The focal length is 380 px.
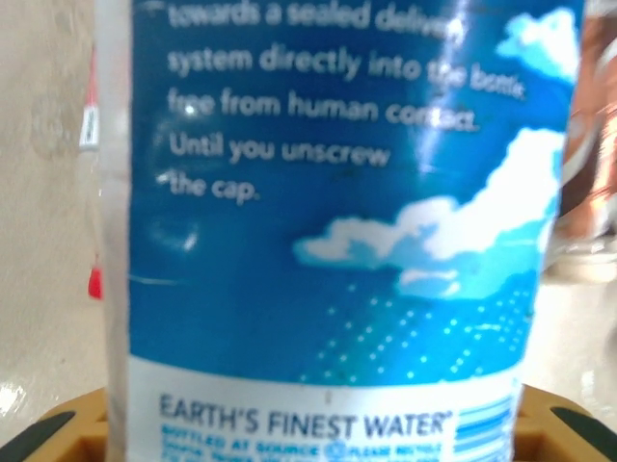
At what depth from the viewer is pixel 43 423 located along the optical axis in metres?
0.060

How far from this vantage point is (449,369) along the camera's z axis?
52 mm

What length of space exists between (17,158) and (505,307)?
1.108 ft

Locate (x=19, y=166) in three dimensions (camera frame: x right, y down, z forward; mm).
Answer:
(-212, -46, 277)

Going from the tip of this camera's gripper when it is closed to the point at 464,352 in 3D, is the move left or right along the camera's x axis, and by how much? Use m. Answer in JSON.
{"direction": "right", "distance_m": 0.021}

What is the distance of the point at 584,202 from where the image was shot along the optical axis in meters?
0.230

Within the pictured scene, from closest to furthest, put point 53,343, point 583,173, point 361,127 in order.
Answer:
point 361,127 < point 583,173 < point 53,343

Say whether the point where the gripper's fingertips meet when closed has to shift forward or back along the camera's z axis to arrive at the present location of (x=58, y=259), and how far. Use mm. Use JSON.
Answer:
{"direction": "forward", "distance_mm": 170}

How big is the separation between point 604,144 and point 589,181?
0.022 meters

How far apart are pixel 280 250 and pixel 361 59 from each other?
0.026 m

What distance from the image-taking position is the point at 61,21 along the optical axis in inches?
11.80

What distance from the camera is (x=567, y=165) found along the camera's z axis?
23.2 cm

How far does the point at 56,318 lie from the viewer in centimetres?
25.6

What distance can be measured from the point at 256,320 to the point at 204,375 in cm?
1.1

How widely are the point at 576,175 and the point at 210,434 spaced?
0.262 meters

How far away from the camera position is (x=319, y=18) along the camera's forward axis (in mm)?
46

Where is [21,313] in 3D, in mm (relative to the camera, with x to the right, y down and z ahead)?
(-196, 59, 257)

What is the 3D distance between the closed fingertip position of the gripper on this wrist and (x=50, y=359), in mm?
240

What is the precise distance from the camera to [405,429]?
0.050 meters

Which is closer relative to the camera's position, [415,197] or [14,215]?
[415,197]

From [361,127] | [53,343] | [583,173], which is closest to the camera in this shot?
[361,127]

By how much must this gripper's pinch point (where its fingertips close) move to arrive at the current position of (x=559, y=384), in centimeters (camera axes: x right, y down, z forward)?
(16.7, 6.9, 15.1)

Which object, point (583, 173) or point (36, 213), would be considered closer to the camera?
point (583, 173)

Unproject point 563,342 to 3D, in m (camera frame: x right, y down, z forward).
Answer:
(0.174, 0.076, 0.250)

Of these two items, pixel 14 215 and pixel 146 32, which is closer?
pixel 146 32

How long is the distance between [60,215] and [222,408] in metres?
0.277

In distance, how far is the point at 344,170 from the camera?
4.8 centimetres
